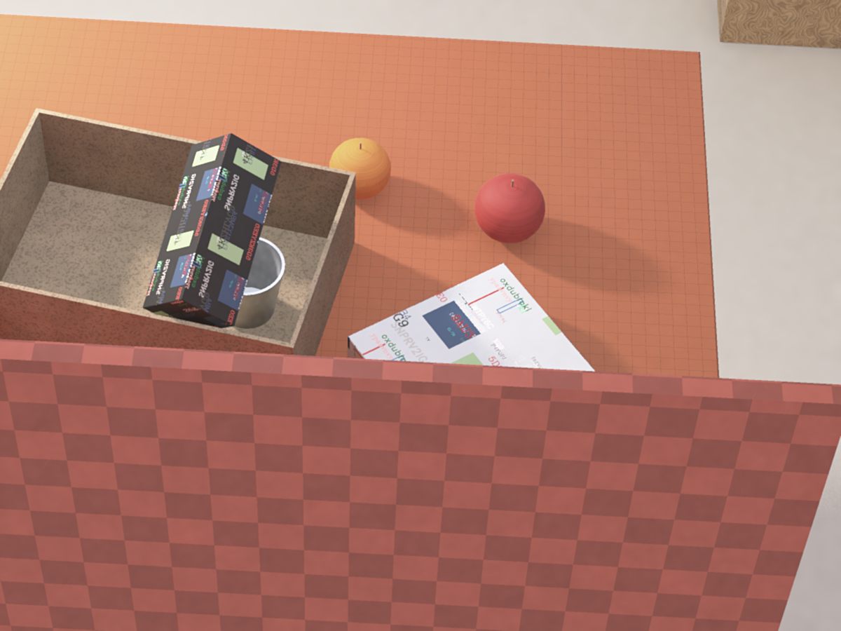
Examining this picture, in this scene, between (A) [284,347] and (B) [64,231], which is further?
(B) [64,231]

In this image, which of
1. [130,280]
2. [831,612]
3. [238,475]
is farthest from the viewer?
[831,612]

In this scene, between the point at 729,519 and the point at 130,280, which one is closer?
the point at 729,519

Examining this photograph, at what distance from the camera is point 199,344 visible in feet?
7.478

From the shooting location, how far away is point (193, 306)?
224.5 centimetres

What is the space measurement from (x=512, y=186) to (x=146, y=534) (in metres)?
0.740

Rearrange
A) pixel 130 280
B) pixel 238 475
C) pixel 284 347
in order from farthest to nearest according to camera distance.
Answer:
pixel 130 280 → pixel 284 347 → pixel 238 475

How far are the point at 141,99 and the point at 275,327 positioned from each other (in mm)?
401

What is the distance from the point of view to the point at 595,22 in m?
3.930

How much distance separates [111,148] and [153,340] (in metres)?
0.288

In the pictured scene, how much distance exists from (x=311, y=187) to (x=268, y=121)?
0.213m

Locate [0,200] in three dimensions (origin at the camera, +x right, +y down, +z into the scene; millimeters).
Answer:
(-469, -129, 2377)

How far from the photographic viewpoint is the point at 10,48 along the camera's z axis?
2.680 metres

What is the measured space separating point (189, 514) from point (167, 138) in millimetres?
673

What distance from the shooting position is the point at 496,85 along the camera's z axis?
2.669m

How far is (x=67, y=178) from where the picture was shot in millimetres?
2525

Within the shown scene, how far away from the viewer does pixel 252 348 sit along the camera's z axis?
2262 mm

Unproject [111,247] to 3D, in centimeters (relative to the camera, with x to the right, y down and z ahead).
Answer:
(-35.9, -7.9, 247.6)

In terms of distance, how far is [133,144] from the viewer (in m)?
2.451

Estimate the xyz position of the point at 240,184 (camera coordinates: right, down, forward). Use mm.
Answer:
(-195, -141, 2302)

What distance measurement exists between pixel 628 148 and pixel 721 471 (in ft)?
2.895

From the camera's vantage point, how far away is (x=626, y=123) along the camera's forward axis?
2.635m
